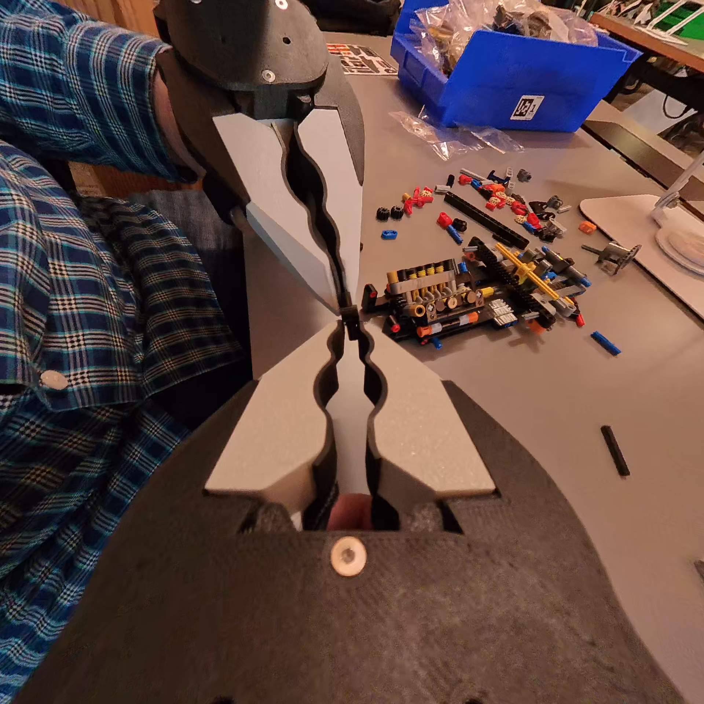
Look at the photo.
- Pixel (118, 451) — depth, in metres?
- 0.212 metres
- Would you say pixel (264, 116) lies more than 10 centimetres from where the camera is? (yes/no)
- yes
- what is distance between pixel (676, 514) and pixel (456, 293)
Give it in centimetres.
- 18.5 centimetres
